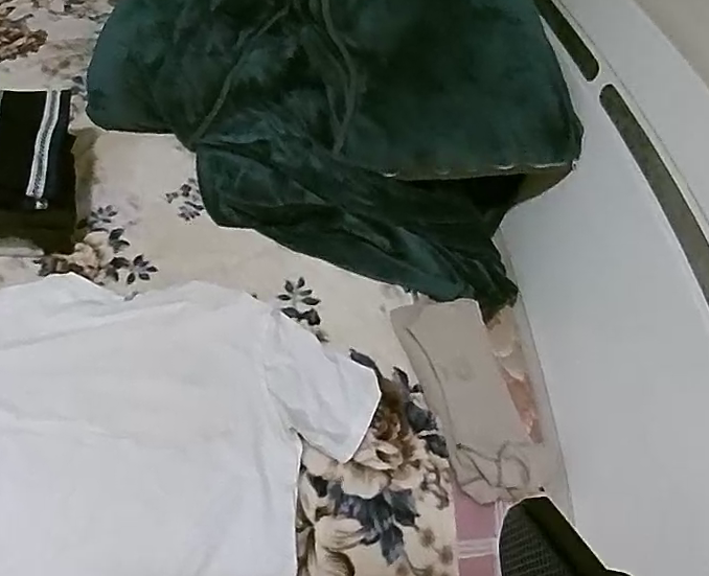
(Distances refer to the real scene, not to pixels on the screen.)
Measured point to point, the point at (225,38) and the point at (159,340) are 51 cm apart.
Between the point at (44,429) and the point at (480,457), the one more in the foreground is the point at (44,429).
The distance from the camera to the point at (225,38) is 94 cm.
From where the picture was taken, the point at (652,327) is about 69 cm away.
In the real scene, the point at (44,429) and the point at (52,238) are separated by 26 cm, point to point.
Between the point at (159,340) and the point at (94,567), the object deeper in the scene is the point at (159,340).
